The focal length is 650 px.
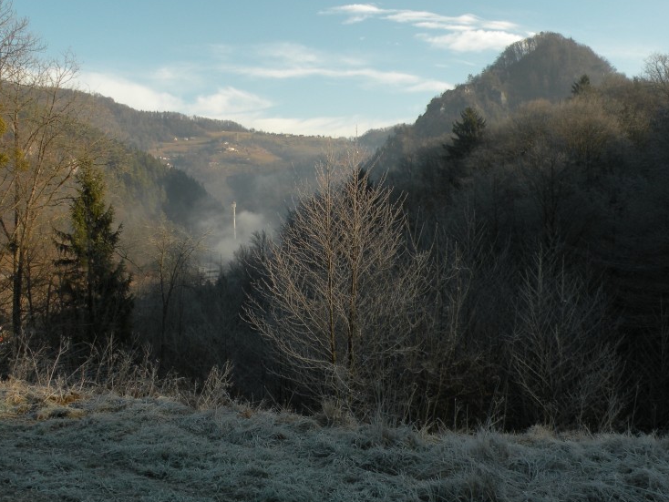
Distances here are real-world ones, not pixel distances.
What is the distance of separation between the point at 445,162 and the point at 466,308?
3713 centimetres

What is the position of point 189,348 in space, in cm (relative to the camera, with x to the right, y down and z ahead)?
(-919, 616, 4072)

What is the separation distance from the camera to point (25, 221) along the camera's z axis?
25.6 metres

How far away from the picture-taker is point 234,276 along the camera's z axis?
52.6 meters

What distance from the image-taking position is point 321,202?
14731mm

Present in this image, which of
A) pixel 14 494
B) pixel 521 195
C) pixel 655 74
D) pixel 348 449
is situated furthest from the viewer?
pixel 655 74

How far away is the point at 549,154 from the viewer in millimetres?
41614

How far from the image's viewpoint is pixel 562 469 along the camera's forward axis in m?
5.78

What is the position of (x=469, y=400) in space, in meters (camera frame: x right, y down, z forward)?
(4.31, 4.78, 21.22)

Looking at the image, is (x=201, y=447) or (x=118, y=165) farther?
(x=118, y=165)

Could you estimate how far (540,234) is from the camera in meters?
35.7

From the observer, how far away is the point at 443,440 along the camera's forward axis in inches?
266

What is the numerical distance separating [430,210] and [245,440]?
40.9m

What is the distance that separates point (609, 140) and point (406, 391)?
35575 mm

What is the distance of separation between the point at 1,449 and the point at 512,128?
5463 cm

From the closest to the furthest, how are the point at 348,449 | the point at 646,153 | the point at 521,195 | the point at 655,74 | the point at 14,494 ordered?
the point at 14,494, the point at 348,449, the point at 646,153, the point at 521,195, the point at 655,74

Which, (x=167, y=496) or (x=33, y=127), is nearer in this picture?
(x=167, y=496)

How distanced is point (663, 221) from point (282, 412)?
26905 millimetres

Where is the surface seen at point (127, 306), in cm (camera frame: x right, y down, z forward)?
(-1132, 304, 3497)

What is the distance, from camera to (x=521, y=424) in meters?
20.7

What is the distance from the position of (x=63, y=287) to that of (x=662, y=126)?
31.6 meters

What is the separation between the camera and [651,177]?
3219 centimetres

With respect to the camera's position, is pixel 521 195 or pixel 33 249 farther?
pixel 521 195
